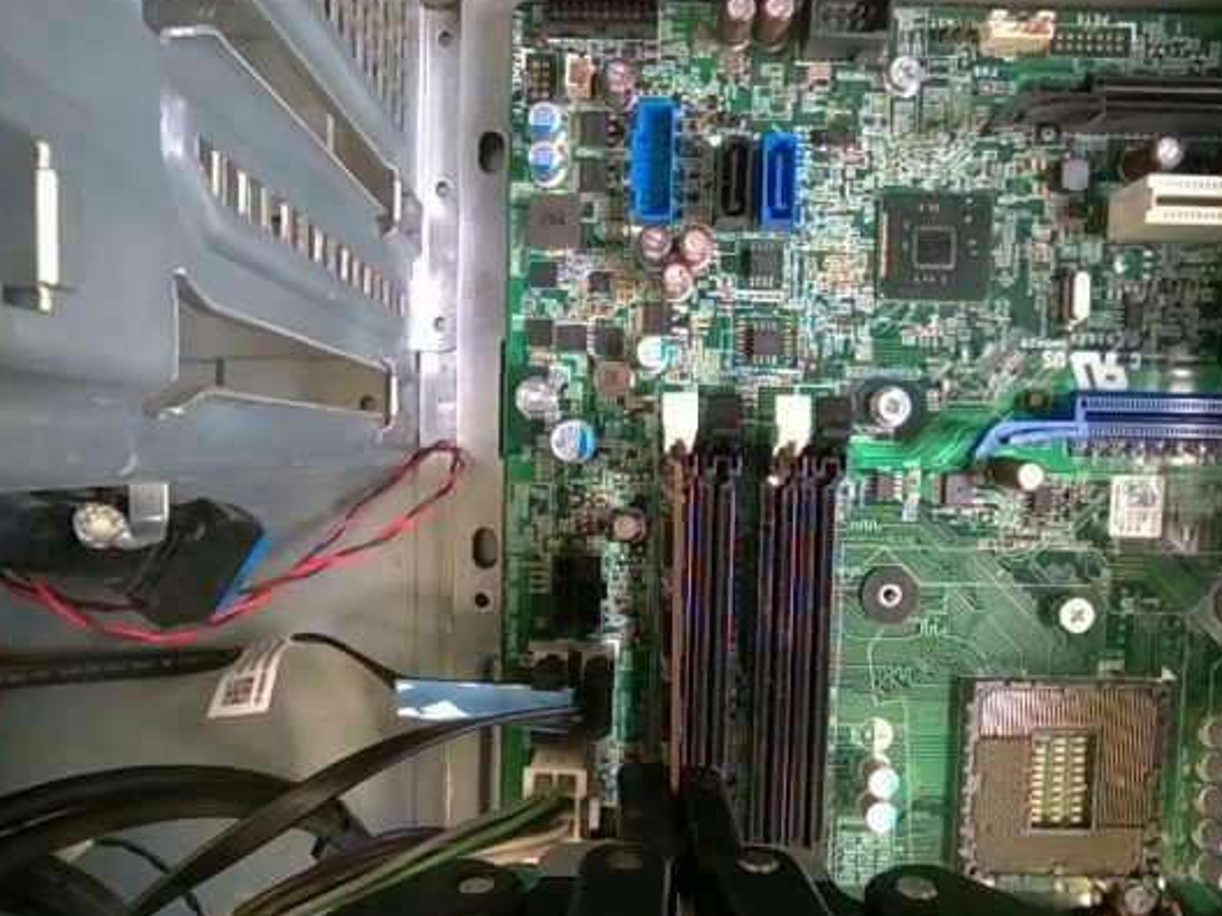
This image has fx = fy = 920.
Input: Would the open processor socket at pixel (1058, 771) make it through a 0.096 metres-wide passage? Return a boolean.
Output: True
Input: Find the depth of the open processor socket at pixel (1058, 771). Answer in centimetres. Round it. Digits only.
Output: 19
